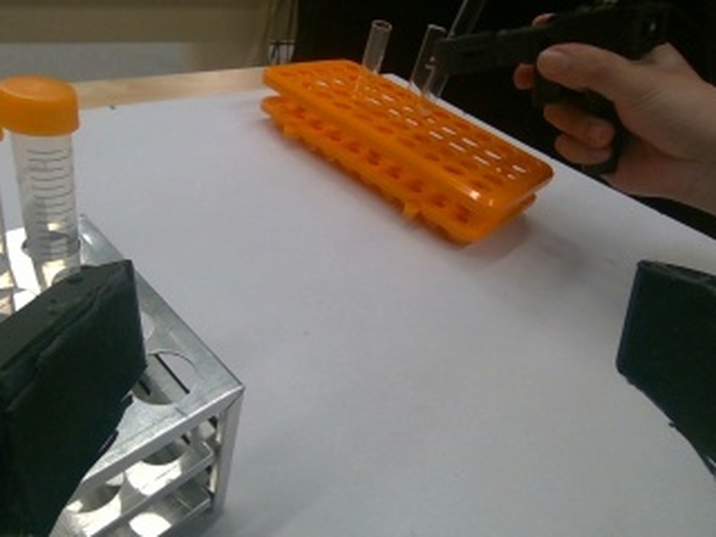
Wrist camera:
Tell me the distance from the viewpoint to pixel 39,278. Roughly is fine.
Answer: About 15 centimetres.
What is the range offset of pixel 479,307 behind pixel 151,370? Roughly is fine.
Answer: About 19 centimetres.
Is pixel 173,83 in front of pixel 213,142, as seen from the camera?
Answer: No.
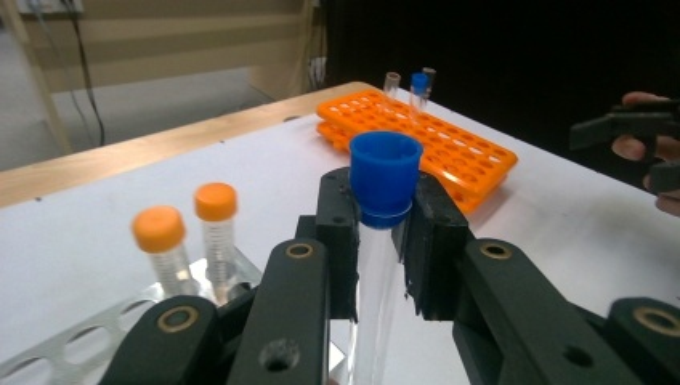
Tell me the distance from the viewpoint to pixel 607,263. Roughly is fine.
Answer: About 36 centimetres.
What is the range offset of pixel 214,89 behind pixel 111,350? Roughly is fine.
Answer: About 204 centimetres.
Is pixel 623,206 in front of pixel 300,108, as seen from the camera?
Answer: Yes.
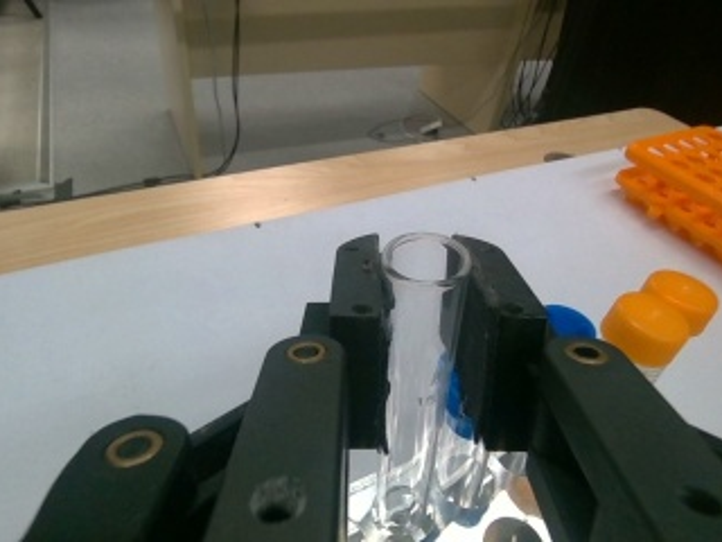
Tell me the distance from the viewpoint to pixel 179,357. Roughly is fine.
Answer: About 27 centimetres.
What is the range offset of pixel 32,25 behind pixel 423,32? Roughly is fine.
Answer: About 100 centimetres.
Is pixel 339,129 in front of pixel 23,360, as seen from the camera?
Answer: No.
